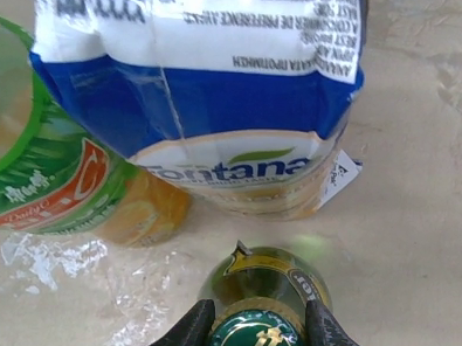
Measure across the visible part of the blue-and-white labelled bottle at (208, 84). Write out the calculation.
True size ~ 5.7 cm
Edges: (45, 84), (363, 84)
Apparent size = 363 - 45 = 318 px
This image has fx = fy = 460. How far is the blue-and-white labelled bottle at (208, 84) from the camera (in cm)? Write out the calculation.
Distance from the camera = focal length * true size / apparent size = 460 * 5.7 / 318 = 8.2 cm
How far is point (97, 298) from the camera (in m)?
0.294
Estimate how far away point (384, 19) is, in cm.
31.6
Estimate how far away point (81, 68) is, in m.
0.078
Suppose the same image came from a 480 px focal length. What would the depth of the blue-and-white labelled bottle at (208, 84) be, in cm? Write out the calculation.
Distance from the camera = focal length * true size / apparent size = 480 * 5.7 / 318 = 8.6 cm
